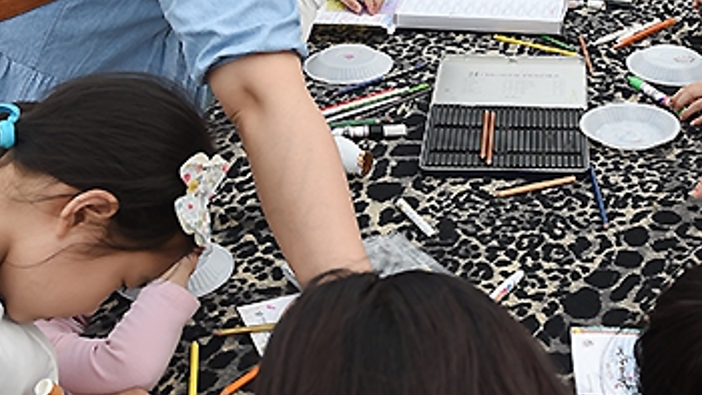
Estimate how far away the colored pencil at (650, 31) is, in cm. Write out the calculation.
Edges: (613, 43), (679, 22)
Real span across the view ≈ 13.9 cm
Span in pixels = √((679 - 613)² + (43 - 22)²) = 69 px
Focal length ≈ 1110 px
Depth = focal length × real span / span in pixels = 1110 × 13.9 / 69 = 223.6 cm
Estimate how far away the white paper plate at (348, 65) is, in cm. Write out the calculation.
Edges: (303, 66), (393, 66)
Real span across the view ≈ 17.1 cm
Span in pixels = 393 - 303 = 90 px
Depth = focal length × real span / span in pixels = 1110 × 17.1 / 90 = 210.9 cm
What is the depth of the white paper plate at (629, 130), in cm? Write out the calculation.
Edges: (579, 126), (681, 126)
Real span across the view ≈ 17.3 cm
Span in pixels = 681 - 579 = 102 px
Depth = focal length × real span / span in pixels = 1110 × 17.3 / 102 = 188.3 cm
